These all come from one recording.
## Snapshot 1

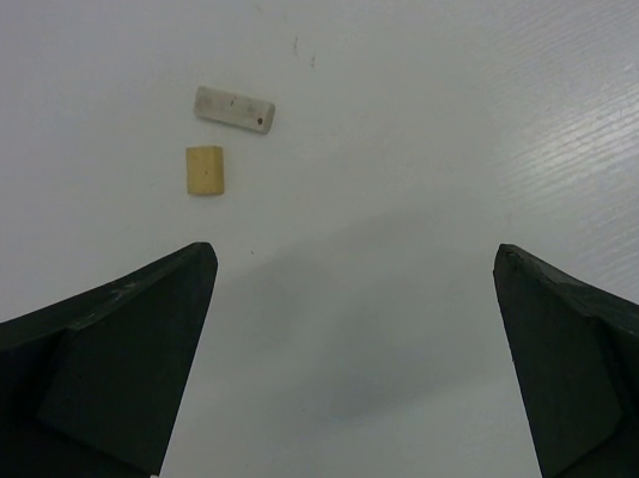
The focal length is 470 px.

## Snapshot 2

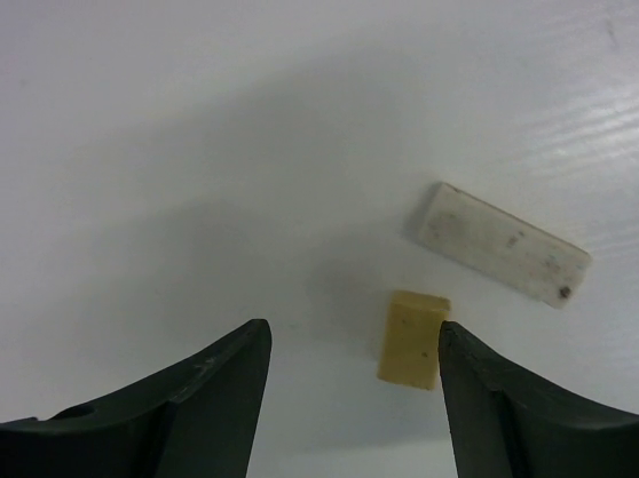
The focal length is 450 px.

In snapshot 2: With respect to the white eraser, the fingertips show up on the left side of the frame.
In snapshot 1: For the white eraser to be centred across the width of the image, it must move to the right.
